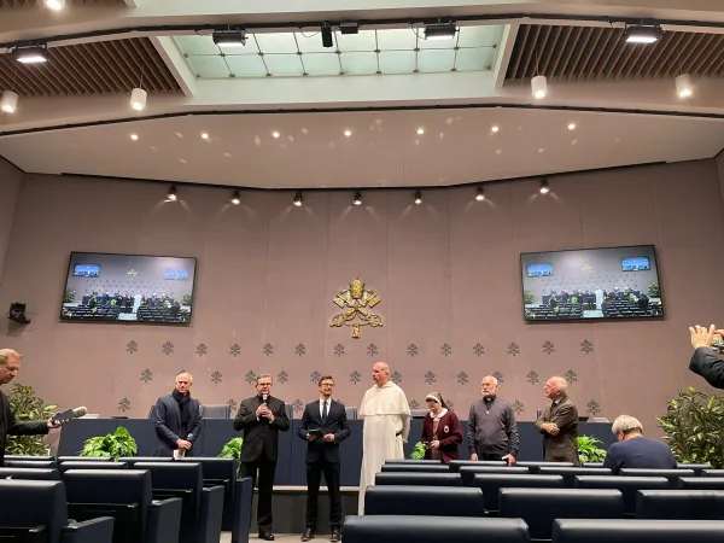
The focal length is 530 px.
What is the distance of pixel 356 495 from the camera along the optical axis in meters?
5.64

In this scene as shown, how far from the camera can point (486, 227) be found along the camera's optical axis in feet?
31.7

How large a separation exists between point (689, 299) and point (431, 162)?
4691 millimetres

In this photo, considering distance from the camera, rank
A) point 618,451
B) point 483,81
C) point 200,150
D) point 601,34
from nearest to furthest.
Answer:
point 618,451
point 601,34
point 483,81
point 200,150

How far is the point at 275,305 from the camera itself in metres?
9.59

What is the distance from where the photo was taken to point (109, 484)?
94.9 inches

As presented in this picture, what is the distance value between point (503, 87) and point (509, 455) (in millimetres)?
4833

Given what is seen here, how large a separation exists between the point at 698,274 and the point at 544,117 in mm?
3634

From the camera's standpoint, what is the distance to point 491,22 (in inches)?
224

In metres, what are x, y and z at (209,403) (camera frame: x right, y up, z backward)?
(-2.60, -2.25, -8.93)

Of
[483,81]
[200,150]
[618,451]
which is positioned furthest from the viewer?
[200,150]

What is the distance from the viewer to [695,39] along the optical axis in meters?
6.00

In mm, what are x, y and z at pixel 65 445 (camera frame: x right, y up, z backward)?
(-4130, -2431, -7320)

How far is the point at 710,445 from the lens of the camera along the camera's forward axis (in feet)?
20.5

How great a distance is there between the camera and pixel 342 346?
9320mm

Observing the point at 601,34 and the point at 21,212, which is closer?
the point at 601,34

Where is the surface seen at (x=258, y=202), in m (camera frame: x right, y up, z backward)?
(-1.99, 1.34, -10.12)

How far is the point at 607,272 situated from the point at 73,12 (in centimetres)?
837

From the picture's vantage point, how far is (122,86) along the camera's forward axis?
716 centimetres

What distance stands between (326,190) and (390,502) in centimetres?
875

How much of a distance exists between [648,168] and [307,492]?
777 cm

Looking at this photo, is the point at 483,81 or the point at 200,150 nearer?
the point at 483,81

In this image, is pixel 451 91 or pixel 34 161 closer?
pixel 451 91
